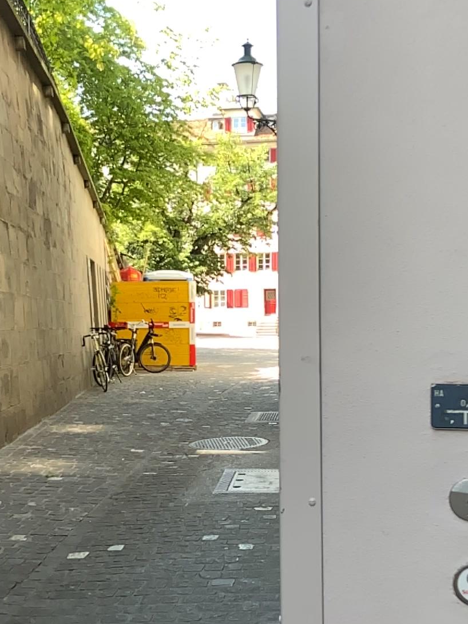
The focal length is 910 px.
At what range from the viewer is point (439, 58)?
1487 millimetres

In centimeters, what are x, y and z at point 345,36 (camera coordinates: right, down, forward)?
(18, -45, 153)

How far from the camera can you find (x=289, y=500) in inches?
61.1

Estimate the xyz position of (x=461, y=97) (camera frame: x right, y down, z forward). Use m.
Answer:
(0.36, -0.34, 1.48)

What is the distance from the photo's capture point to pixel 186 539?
476cm

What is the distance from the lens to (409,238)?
4.92 ft

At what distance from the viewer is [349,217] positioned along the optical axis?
153cm

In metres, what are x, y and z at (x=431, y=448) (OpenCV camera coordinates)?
(0.32, 0.23, 1.49)

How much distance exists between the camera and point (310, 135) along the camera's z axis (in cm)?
154

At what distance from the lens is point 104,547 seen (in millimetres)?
4630

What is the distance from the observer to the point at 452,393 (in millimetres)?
1475

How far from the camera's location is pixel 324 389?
153 cm
